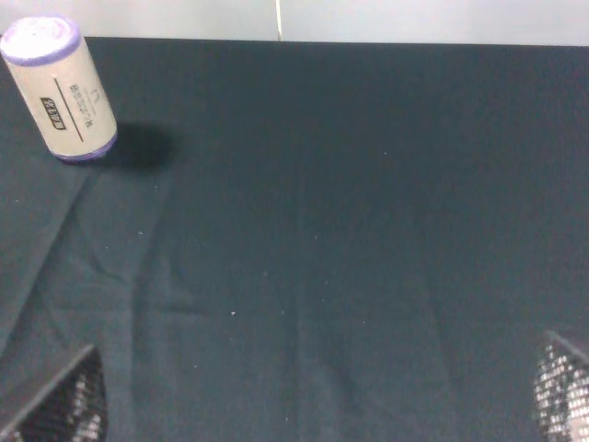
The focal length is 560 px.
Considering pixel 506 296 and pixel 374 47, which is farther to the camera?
pixel 374 47

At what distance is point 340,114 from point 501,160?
0.524ft

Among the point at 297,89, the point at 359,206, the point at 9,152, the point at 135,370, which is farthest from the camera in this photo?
the point at 297,89

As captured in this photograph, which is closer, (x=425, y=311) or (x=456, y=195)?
(x=425, y=311)

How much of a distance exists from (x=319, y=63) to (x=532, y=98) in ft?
0.742

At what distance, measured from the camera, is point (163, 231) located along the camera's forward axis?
1.546 feet

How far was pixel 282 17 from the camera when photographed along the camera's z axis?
639mm

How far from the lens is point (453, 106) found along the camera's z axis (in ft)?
1.876

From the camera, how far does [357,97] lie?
1.919ft

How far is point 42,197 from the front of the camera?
50.0 centimetres

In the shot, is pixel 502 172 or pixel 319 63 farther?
pixel 319 63

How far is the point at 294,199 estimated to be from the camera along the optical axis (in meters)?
0.492

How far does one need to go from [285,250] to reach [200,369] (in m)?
0.118

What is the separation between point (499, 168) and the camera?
51.2cm

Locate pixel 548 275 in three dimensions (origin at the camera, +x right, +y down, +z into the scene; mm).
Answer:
(194, 42, 436)

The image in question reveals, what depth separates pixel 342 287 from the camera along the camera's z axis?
1.414 ft

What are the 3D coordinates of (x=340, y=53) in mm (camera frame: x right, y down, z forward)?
(51, -190, 637)

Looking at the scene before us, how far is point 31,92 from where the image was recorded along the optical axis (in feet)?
1.511

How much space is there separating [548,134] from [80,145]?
43.7 cm

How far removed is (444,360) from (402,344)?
3.0 cm

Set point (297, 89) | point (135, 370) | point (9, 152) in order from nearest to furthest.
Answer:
point (135, 370)
point (9, 152)
point (297, 89)

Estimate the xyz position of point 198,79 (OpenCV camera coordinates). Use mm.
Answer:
(-106, -154, 610)

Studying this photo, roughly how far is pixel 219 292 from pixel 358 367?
0.120m
